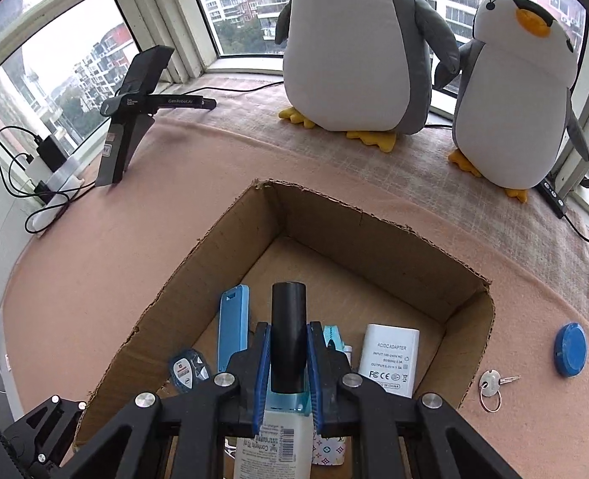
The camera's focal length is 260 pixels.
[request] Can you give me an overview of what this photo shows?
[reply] An open cardboard box holding several small items sits on a pinkish surface near some windows, with a dark gripper reaching over it. Two plush penguins stand by the windows, and a key on a ring and a round blue object lie to the right of the box. Buildings can be seen outside.
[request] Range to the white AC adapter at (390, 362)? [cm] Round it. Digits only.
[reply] 14
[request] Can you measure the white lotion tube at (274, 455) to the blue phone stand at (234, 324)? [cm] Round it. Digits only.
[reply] 9
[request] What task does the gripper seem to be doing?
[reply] It seems to be picking up an item from the cardboard box or putting one into it.
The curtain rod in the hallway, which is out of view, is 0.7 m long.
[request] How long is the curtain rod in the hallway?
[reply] It is 0.7 m long.
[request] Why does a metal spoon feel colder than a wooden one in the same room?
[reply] Metal conducts heat away from your hand faster than wood does.
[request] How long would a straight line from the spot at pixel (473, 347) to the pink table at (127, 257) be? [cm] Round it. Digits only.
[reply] 32
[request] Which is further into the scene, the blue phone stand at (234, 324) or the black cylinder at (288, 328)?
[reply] blue phone stand
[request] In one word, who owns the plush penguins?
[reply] Unknown
